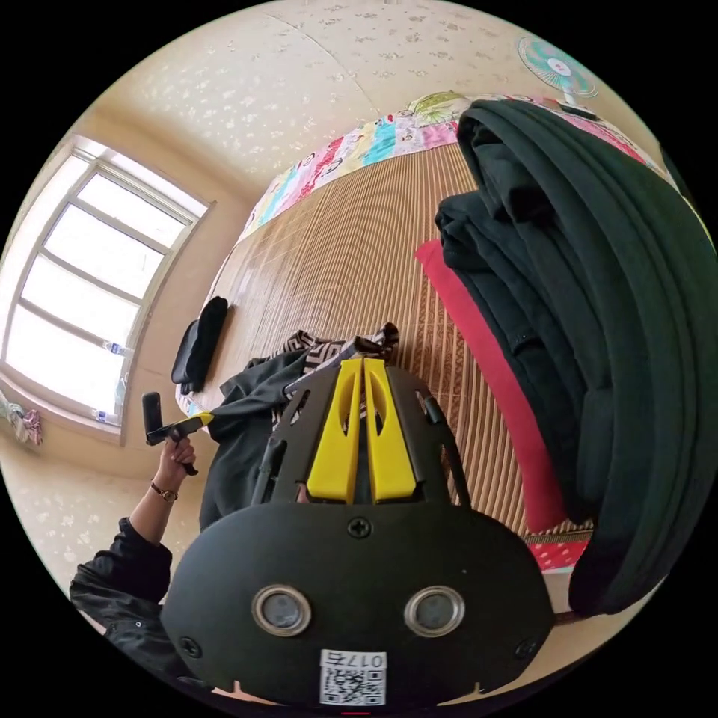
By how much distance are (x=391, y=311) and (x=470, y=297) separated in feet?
0.431

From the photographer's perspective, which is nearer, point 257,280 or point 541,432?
point 541,432

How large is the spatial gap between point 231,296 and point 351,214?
604 millimetres

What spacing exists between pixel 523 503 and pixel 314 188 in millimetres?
1109

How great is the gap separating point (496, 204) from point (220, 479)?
0.508 metres

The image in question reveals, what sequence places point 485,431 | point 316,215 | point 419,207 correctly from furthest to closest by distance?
1. point 316,215
2. point 419,207
3. point 485,431

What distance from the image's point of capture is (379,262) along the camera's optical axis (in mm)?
365

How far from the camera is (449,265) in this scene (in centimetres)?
19.1

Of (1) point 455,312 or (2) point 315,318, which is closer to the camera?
(1) point 455,312

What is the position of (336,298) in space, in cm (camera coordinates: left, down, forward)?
(4.3, -13.1, 38.9)

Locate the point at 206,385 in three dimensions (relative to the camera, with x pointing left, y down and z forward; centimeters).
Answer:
(56.4, 6.9, 65.1)

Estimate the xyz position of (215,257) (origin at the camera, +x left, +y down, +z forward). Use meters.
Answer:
(1.190, -0.906, 1.362)

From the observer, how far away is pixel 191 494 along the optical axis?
45.11 inches

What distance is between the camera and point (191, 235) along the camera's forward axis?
1168 mm

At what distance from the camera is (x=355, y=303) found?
0.362 m

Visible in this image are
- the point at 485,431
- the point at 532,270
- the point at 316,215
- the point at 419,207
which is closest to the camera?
the point at 532,270

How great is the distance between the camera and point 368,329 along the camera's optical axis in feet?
1.084

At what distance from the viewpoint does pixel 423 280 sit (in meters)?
0.305

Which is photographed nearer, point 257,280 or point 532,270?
point 532,270

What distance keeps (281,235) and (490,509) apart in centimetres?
92.6

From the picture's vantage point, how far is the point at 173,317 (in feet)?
3.839

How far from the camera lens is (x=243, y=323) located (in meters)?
0.595

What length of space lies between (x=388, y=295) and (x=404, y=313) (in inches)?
1.91
